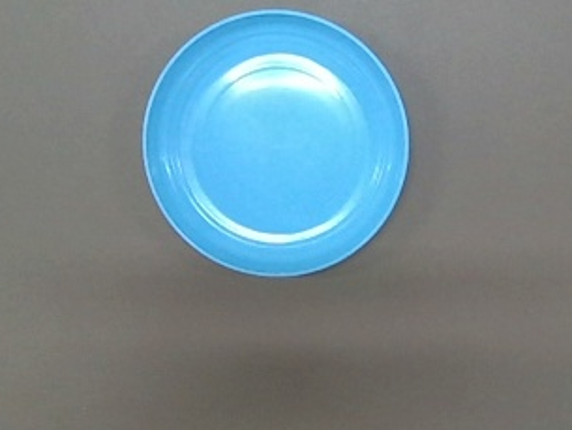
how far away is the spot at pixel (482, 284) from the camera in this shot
About 56.5 centimeters
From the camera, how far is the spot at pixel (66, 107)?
About 57.0 centimeters
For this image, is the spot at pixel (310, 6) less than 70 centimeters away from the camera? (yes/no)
Yes
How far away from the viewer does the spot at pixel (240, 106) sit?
About 55.4 centimeters
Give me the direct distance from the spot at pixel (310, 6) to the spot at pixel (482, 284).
About 25.3 centimeters
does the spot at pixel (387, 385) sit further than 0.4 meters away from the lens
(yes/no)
Yes
